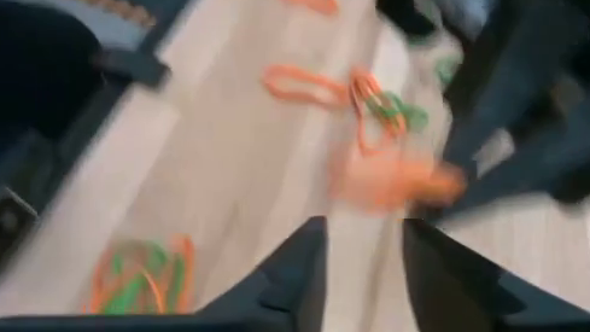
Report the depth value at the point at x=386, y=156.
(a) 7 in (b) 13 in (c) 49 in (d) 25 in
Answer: b
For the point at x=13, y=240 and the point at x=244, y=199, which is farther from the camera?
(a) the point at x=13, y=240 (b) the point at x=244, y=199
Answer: b
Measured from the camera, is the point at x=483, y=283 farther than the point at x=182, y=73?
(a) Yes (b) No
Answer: b
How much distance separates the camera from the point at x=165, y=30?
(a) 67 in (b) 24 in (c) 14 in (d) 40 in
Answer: c
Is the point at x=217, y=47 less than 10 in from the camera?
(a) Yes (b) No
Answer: b
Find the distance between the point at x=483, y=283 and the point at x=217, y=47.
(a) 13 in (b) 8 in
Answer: a
